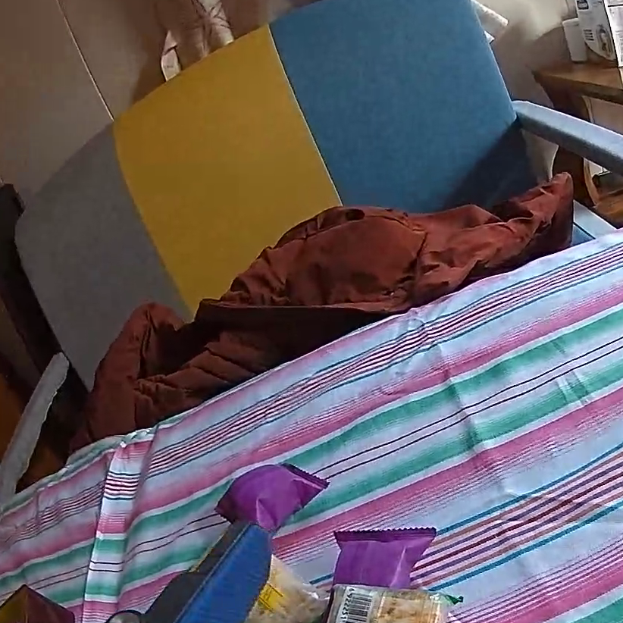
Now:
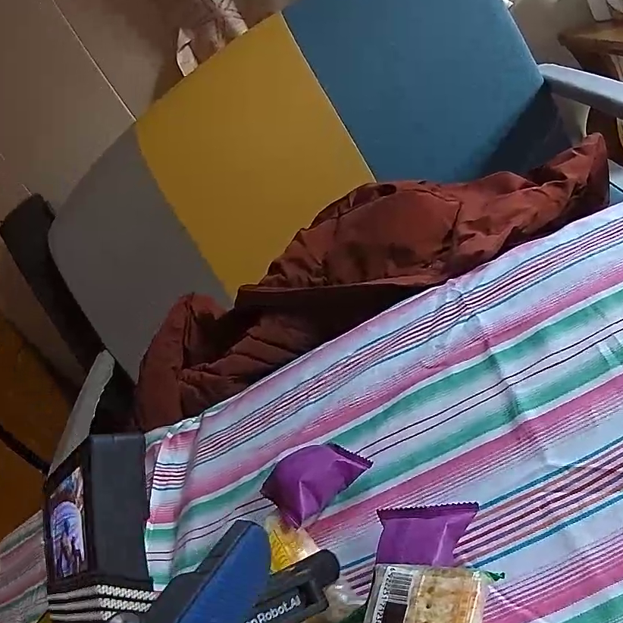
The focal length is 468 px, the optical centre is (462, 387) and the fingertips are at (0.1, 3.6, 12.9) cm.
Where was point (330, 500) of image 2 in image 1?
[285, 520]
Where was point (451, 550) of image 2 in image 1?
[408, 574]
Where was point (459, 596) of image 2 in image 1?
[419, 618]
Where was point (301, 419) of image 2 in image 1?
[258, 437]
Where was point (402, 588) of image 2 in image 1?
[362, 608]
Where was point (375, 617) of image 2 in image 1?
out of view
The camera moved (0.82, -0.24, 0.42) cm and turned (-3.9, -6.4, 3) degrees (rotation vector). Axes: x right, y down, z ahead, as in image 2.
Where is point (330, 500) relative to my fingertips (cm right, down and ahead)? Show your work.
In image 1: (285, 520)
Lens distortion: too large to triangulate
Depth ≈ 28.1 cm
Right of the camera ≈ -8.4 cm
Down from the camera ≈ 7.1 cm
From the fingertips = (right, down, depth) - fingertips = (-8.4, 7.1, 28.1) - (0.1, 3.6, 12.9) = (-8.5, 3.5, 15.2) cm
Between the fingers? no
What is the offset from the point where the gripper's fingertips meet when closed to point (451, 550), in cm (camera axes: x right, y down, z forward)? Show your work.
In image 1: (408, 574)
Lens distortion: too large to triangulate
Depth ≈ 22.0 cm
Right of the camera ≈ -0.6 cm
Down from the camera ≈ 8.0 cm
From the fingertips = (right, down, depth) - fingertips = (-0.6, 8.0, 22.0) - (0.1, 3.6, 12.9) = (-0.7, 4.4, 9.1) cm
Between the fingers? no
